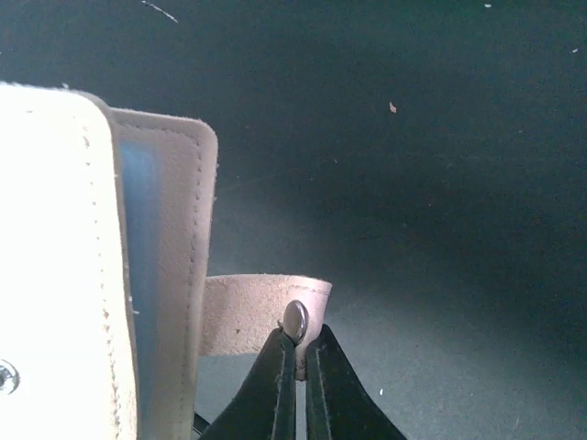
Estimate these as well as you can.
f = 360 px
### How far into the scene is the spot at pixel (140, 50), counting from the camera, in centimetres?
Approximately 25.7 centimetres

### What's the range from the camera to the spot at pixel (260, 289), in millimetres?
Approximately 104 millimetres

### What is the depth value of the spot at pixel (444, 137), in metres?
Approximately 0.181 metres

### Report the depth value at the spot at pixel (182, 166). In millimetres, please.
Approximately 67 millimetres

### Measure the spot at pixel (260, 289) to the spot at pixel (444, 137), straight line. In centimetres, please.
Approximately 13.1 centimetres

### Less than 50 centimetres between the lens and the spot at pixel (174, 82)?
Yes

